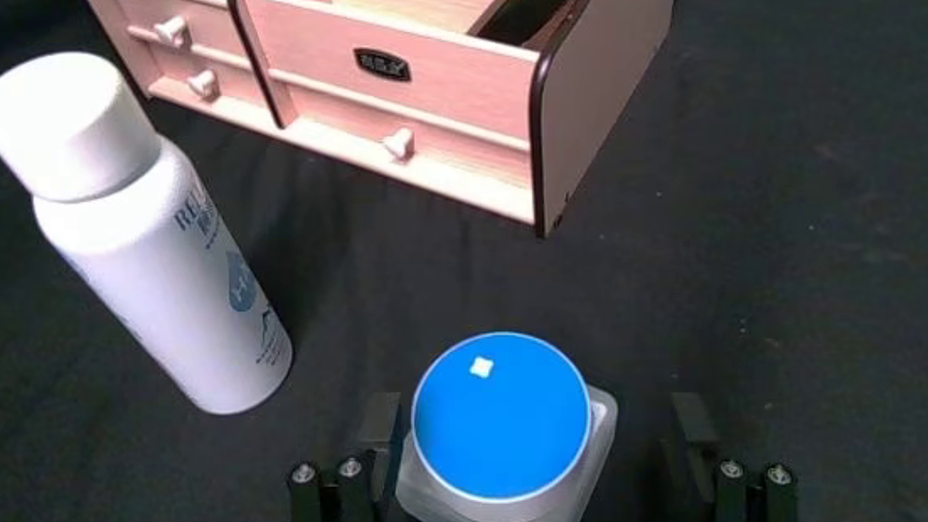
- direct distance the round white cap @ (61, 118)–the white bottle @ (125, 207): 1.2 inches
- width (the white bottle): 1.7 inches
